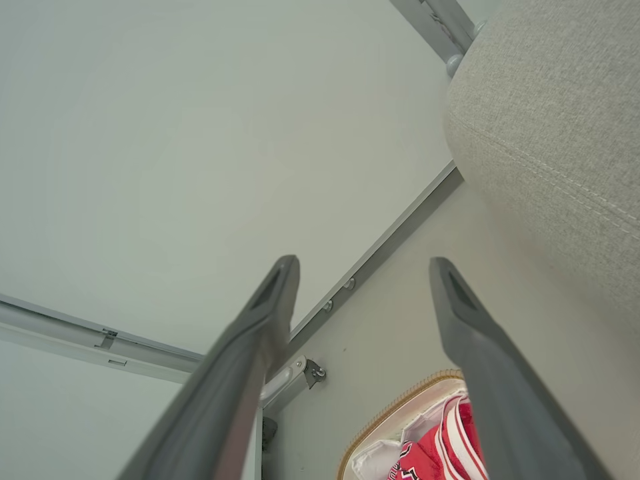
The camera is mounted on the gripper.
> Work out how far the spot at pixel x=412, y=439 is from the camera's viewpoint. Give it in cm. Answer in JSON.
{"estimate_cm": 45.1}
> Work out how far the spot at pixel x=7, y=176 is from the camera's viewpoint. Give it in cm. Answer in JSON.
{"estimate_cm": 62.3}
> Work out how far the spot at pixel x=321, y=37 is from the camera's viewpoint. Give it in cm. Answer in JSON.
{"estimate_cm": 54.8}
> Work out how far the spot at pixel x=357, y=329 is from the camera's viewpoint. Give it in cm. Answer in JSON.
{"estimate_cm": 84.2}
